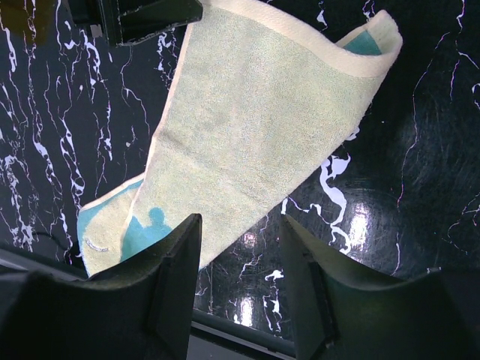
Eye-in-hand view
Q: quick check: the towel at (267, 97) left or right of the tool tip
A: right
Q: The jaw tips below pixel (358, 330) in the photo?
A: no
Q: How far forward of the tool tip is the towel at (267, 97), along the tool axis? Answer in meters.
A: 0.146
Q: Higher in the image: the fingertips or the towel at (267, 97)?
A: the towel at (267, 97)
